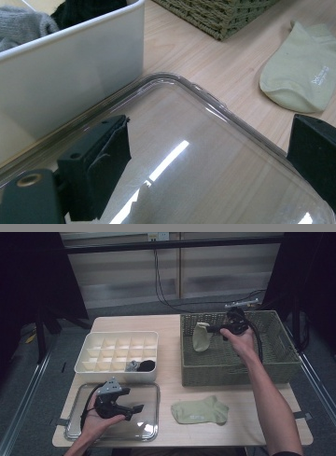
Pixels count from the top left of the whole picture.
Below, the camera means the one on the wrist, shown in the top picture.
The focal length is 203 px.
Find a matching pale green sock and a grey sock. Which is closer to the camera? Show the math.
Matching pale green sock: at (309, 70), depth ≈ 23.8 cm
Grey sock: at (17, 25), depth ≈ 11.1 cm
Depths: 11.1 < 23.8
Closer: grey sock
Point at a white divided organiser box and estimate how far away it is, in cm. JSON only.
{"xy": [75, 70], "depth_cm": 12.9}
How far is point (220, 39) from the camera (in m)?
0.249
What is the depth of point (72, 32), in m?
0.110
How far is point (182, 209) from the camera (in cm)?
13.5
